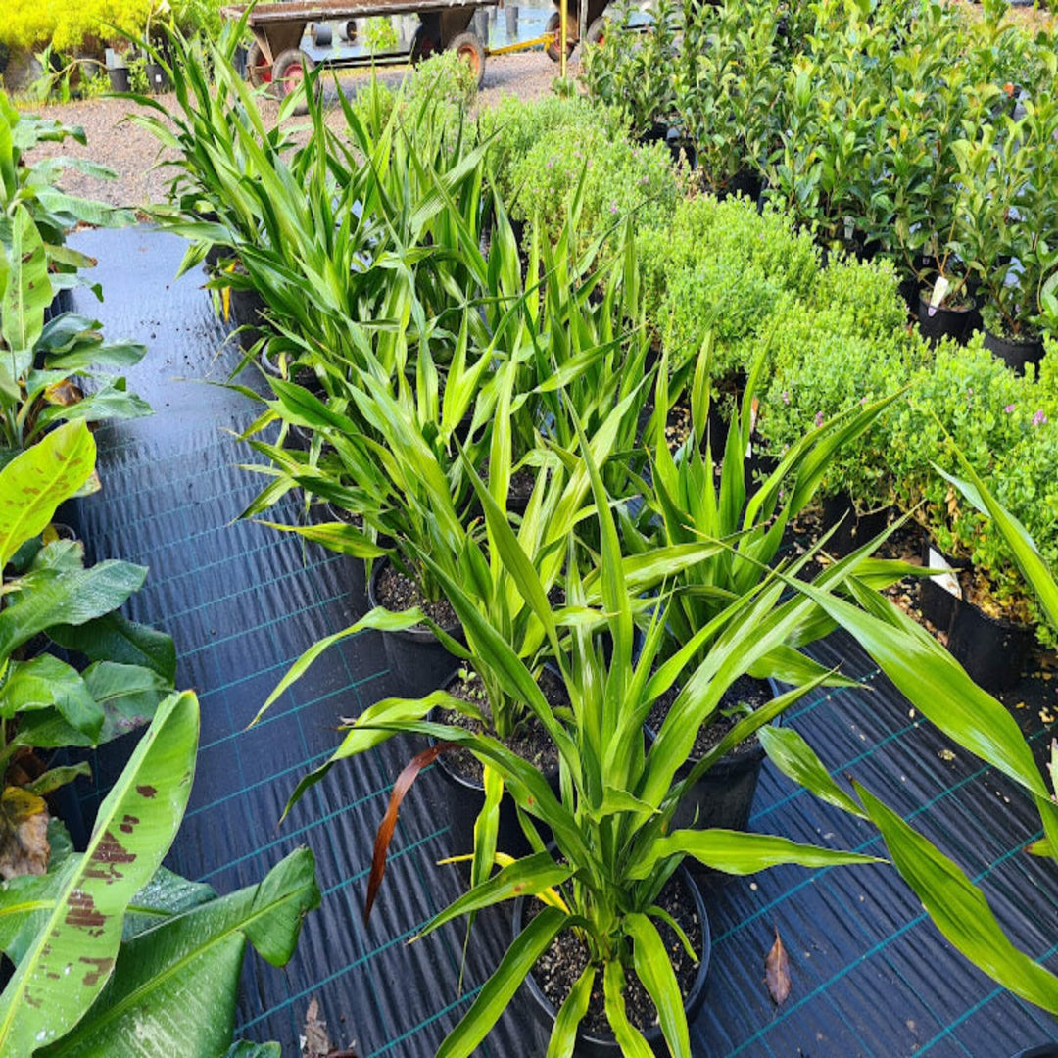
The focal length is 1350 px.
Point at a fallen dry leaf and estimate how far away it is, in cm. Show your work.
Position in the image: (778, 971)
Opposite edges: (777, 927), (779, 1005)
Size in the image = √((779 - 777)² + (1005 - 927)²) = 78 px
Actual size ≈ 10.6 cm
Distance = focal length × actual size / size in the image = 1350 × 10.6 / 78 = 183.5 cm
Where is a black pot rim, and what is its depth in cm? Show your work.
Position in the image: (688, 1001)
Opposite edges: (533, 1001), (711, 950)
Size in the image = √((711 - 533)² + (1001 - 950)²) = 185 px
Actual size ≈ 22.1 cm
Distance = focal length × actual size / size in the image = 1350 × 22.1 / 185 = 161.3 cm
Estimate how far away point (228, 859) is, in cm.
202.2
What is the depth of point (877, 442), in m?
2.267
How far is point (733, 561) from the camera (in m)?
1.824
